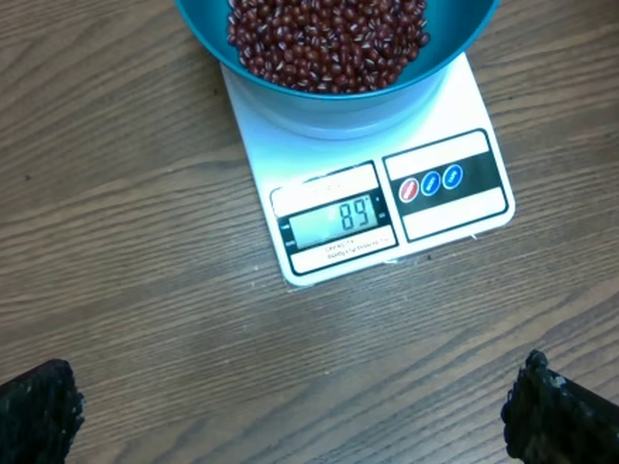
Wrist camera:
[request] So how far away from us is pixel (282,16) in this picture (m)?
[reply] 0.263 metres
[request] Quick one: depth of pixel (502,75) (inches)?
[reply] 12.3 inches
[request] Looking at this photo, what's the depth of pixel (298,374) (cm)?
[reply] 28.9 centimetres
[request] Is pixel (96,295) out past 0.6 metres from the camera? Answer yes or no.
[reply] no
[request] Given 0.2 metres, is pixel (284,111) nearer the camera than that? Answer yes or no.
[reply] no
